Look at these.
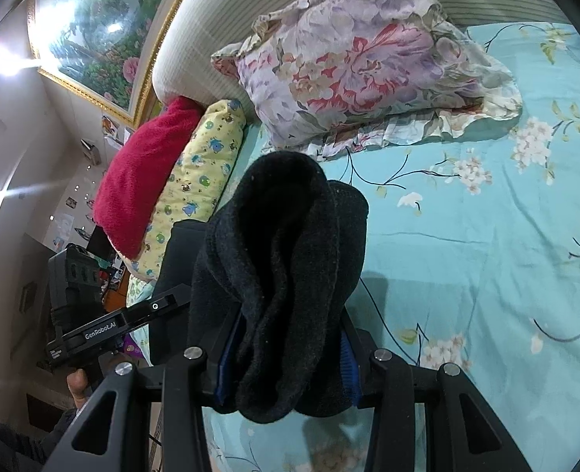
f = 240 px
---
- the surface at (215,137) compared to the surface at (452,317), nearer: the surface at (452,317)
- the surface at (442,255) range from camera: 18.6cm
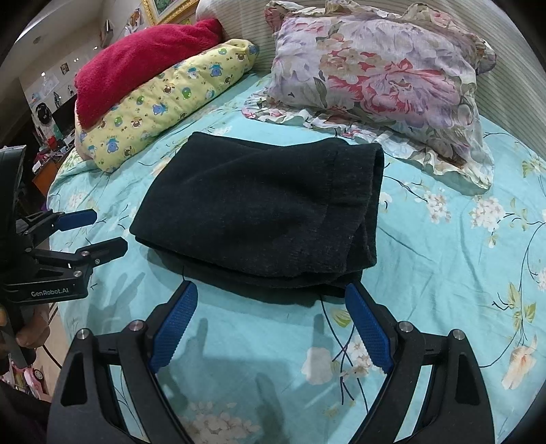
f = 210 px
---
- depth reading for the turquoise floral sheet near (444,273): 14.9cm
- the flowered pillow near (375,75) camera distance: 21.1cm
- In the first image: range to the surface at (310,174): 8.8cm
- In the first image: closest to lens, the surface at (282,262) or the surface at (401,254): the surface at (282,262)
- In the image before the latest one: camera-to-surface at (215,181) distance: 55.8cm
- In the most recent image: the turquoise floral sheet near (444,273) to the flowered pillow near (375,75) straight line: 26.4cm
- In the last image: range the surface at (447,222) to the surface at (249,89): 47.7cm
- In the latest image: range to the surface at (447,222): 17.6cm
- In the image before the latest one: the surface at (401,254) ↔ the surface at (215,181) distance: 47.3cm
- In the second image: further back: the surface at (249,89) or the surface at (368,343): the surface at (249,89)
